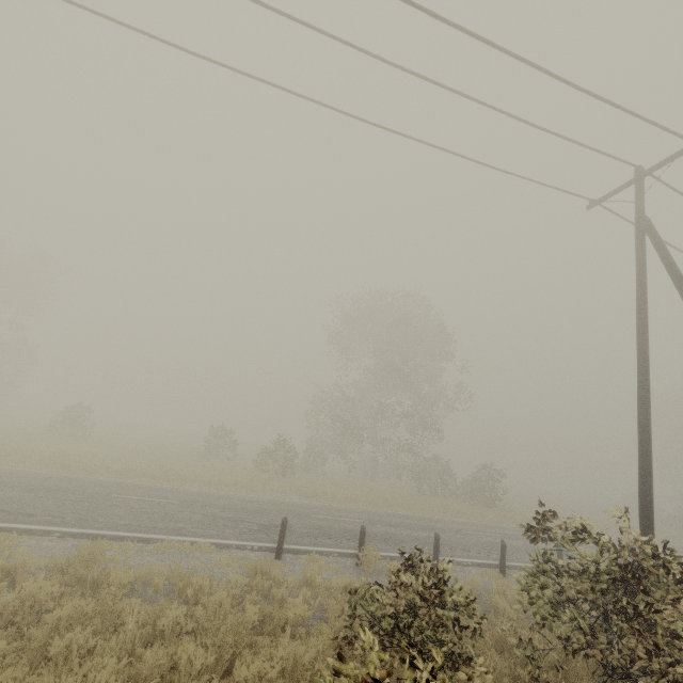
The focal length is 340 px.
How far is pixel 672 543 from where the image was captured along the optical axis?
2550 centimetres

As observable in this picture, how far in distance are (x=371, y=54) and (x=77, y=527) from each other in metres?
13.4

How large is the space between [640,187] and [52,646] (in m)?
15.7

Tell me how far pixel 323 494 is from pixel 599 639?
56.1ft

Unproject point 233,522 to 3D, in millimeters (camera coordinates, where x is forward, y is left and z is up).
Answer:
(11461, 3635, -6071)

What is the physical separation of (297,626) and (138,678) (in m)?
2.91

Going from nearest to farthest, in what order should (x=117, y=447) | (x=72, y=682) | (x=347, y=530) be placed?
(x=72, y=682) < (x=347, y=530) < (x=117, y=447)

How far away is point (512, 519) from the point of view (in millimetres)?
24109

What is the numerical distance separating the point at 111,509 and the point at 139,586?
4.93m

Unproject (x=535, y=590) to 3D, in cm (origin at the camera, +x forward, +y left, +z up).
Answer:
(556, -315, -406)

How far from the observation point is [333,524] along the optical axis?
13336 mm

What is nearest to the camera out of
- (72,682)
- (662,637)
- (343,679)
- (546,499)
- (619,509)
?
(343,679)

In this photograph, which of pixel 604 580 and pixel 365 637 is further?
pixel 604 580

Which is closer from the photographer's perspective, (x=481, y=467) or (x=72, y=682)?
(x=72, y=682)

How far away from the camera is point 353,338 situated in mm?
34875

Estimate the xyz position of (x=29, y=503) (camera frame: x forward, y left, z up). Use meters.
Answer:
(9.94, 9.08, -4.70)

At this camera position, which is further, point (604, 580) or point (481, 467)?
point (481, 467)

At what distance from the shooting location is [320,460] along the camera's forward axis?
29.7 metres

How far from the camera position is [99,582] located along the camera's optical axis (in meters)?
6.43

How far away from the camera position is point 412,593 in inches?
187

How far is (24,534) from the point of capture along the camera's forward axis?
26.5 feet

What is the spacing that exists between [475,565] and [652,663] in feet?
26.4

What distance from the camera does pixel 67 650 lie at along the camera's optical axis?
4570mm
